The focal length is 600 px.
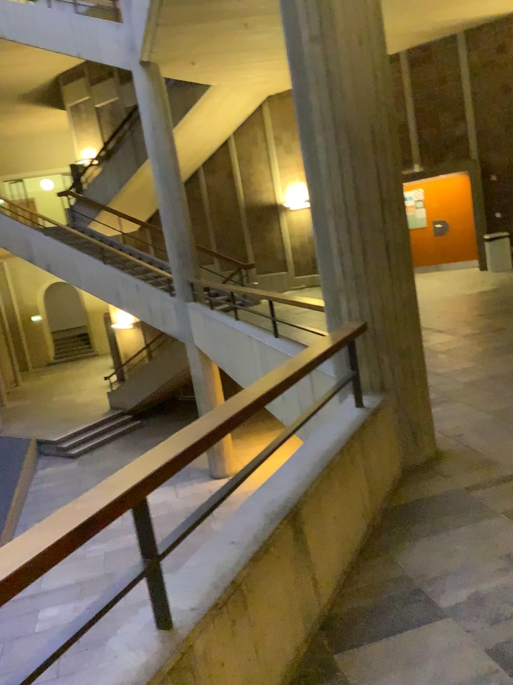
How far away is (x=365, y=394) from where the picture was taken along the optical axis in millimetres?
3325

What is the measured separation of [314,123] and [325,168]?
0.24m

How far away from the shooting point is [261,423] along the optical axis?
233cm

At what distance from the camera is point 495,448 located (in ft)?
11.7

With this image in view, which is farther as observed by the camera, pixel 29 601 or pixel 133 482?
pixel 133 482

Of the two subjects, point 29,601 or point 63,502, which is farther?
point 63,502

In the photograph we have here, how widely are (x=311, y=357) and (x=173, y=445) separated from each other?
993 mm

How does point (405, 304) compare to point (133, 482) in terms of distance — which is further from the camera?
point (405, 304)

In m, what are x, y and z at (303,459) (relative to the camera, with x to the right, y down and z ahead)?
(0.20, 0.51, 2.60)

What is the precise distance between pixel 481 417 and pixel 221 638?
289 cm

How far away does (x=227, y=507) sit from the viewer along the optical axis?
2.24m

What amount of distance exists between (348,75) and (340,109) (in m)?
0.17

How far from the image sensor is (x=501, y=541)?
2607 millimetres

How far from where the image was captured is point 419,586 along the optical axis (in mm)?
2382

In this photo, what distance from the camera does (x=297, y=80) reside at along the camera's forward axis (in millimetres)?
3144

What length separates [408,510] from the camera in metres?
2.99

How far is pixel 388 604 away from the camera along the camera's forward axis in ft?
7.59

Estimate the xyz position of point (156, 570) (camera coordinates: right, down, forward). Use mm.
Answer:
(-265, 602, 1602)

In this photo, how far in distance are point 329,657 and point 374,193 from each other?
2.21 m

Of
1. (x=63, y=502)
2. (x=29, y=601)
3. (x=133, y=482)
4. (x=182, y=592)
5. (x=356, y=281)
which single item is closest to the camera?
(x=29, y=601)

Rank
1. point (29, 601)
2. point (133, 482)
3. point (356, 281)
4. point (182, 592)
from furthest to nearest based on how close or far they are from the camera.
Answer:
point (356, 281), point (182, 592), point (133, 482), point (29, 601)

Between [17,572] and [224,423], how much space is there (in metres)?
0.86

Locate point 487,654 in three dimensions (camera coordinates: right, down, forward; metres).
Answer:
(0.75, 1.02, 1.97)
